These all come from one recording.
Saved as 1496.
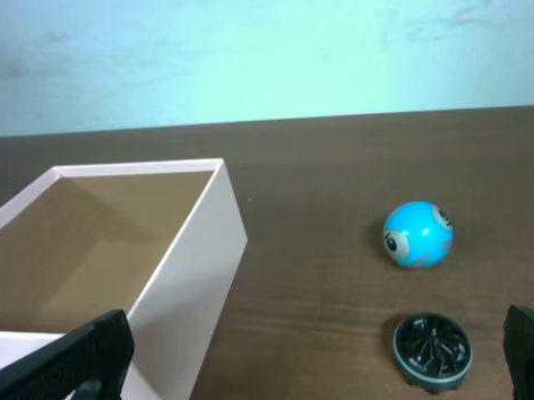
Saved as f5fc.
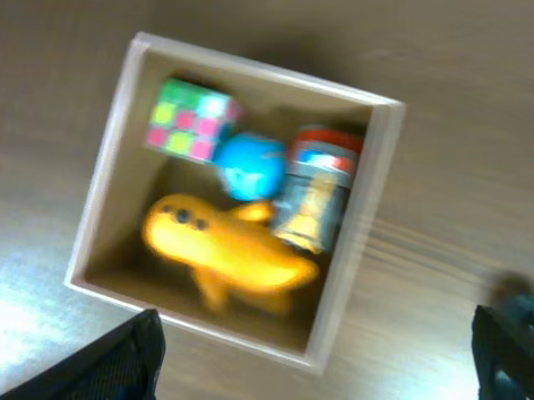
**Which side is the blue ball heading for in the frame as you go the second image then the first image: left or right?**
Right

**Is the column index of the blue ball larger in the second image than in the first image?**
No

